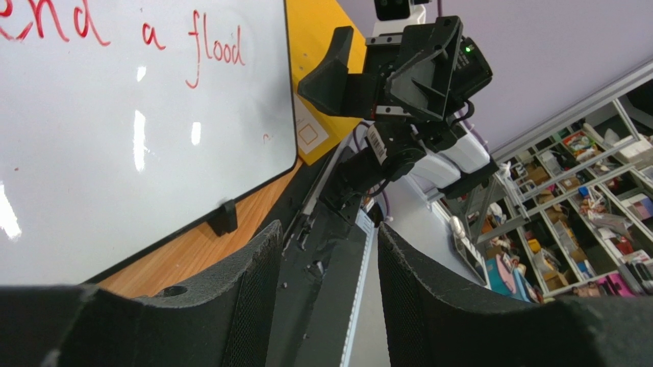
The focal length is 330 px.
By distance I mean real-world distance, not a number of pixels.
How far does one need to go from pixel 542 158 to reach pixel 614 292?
8.215 ft

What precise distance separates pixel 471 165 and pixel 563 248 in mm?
4418

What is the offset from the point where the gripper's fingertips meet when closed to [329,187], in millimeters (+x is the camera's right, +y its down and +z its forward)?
(-1, -17, 364)

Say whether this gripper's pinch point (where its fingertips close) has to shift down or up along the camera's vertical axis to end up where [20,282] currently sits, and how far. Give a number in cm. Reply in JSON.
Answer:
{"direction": "down", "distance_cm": 3.0}

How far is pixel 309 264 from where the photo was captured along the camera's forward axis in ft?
1.313

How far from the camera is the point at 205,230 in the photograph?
1.031 feet

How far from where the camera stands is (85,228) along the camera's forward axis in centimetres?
19.5

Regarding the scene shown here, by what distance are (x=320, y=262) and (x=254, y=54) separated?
25.3 centimetres

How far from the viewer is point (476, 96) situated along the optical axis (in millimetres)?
758

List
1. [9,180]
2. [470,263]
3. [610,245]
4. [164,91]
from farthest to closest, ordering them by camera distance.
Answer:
[610,245] > [470,263] > [164,91] > [9,180]

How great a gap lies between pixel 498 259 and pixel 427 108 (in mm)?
3956

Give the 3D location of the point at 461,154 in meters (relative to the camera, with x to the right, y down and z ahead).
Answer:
(0.223, -0.056, 0.566)

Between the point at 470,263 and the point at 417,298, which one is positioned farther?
the point at 470,263

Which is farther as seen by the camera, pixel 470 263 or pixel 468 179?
pixel 470 263

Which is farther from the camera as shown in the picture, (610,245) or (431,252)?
(610,245)

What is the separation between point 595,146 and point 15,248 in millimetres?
6312

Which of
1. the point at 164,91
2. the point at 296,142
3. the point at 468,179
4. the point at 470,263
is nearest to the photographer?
the point at 164,91

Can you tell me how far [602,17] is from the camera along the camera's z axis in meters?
0.637

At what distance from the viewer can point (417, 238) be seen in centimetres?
69.2

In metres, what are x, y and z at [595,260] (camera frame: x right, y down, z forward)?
(3.088, 0.859, 3.820)

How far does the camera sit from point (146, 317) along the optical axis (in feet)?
0.144

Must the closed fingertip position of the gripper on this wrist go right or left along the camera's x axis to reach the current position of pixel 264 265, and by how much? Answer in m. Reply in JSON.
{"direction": "left", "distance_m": 0.021}

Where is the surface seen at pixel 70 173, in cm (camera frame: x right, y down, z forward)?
(-14.8, -0.7, 18.6)

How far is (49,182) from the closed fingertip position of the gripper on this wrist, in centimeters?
15.5

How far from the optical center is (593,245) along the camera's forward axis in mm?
3948

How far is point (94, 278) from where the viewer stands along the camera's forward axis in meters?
0.201

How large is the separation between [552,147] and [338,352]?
6150 mm
